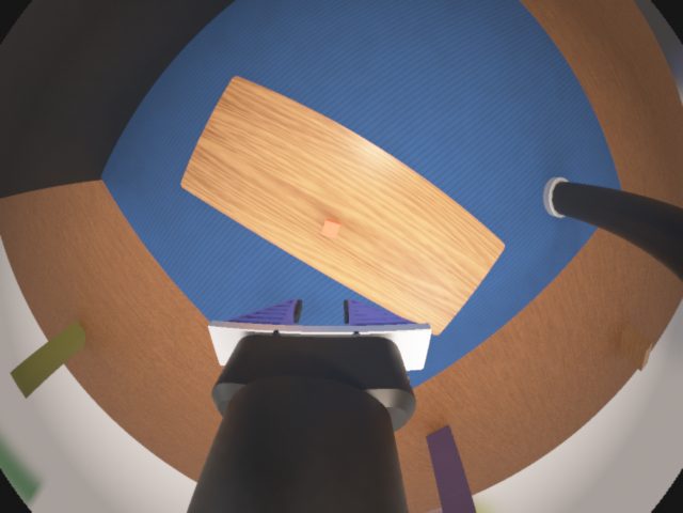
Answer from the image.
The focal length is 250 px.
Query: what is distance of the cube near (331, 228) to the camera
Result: 42.6 centimetres.
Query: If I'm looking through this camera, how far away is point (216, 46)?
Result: 34.3 centimetres.
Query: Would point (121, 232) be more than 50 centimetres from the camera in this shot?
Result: Yes.
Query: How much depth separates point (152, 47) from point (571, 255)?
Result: 18.1 centimetres.
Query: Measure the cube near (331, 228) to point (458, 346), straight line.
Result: 41.2 centimetres.
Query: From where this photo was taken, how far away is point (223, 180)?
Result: 43.0 centimetres.
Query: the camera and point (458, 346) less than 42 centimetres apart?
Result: No.
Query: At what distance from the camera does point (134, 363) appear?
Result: 148.8 centimetres.
